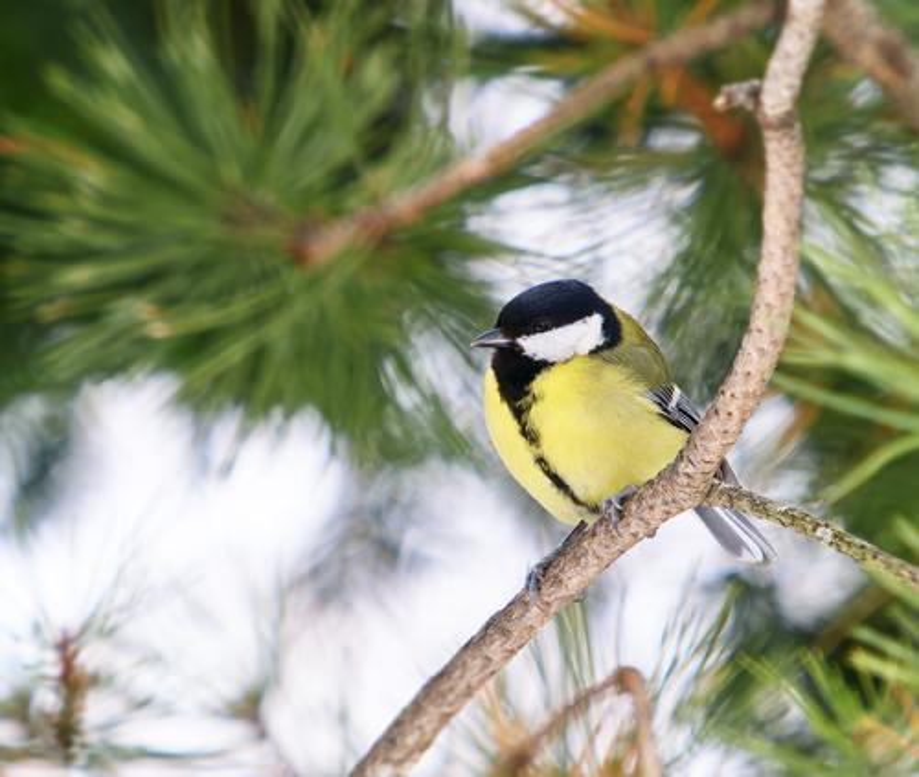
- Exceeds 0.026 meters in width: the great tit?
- Yes.
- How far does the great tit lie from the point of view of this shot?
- 0.686 meters.
